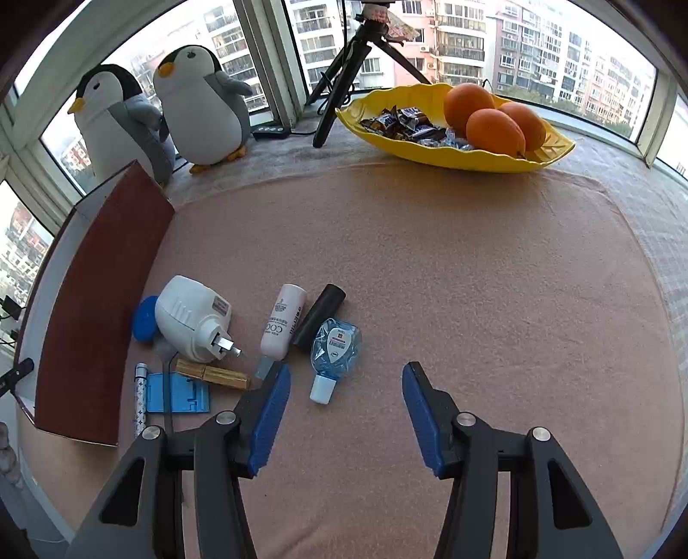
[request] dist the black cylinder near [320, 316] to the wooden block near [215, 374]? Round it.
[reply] Around 9 cm.
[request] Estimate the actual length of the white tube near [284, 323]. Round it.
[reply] 6 cm.
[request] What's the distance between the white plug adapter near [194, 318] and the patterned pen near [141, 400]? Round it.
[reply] That's roughly 11 cm.
